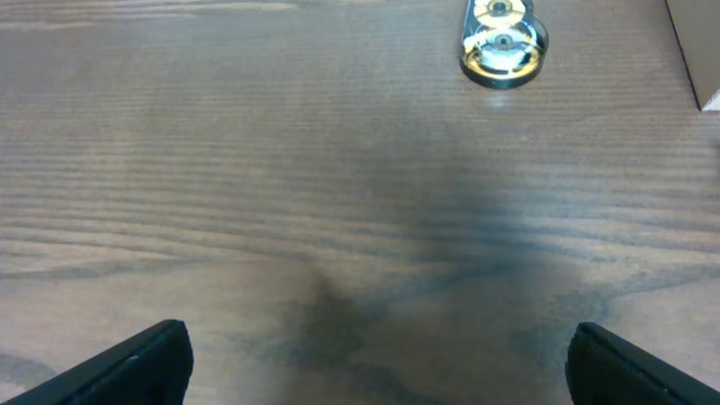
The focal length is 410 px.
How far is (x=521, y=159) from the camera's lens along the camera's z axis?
197mm

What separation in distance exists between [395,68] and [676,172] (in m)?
0.15

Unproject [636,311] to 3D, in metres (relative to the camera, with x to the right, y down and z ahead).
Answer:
(0.111, 0.044, 0.158)

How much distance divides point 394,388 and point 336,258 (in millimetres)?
61

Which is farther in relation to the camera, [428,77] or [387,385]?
[428,77]

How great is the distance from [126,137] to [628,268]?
0.896 ft

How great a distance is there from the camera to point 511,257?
0.579 ft

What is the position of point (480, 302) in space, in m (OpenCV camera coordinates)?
(0.051, 0.042, 0.170)

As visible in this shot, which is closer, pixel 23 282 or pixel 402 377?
pixel 402 377

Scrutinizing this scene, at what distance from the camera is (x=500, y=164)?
0.20 m

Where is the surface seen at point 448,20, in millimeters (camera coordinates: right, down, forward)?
(55, -112, 249)

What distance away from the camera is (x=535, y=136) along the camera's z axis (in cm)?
20.1

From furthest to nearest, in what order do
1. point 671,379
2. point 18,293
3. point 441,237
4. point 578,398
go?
point 18,293, point 441,237, point 578,398, point 671,379

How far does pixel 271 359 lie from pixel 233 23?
0.728 ft

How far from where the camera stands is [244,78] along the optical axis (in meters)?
0.25

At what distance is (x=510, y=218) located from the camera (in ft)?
0.61

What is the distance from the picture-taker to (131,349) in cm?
8.0

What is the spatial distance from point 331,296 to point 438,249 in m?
0.05

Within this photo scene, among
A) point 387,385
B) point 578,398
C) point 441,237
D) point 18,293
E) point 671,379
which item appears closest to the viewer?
point 671,379

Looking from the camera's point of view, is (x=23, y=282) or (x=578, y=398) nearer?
(x=578, y=398)

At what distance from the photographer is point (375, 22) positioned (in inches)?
10.18

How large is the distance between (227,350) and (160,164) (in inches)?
4.55

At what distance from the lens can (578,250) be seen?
6.79 inches
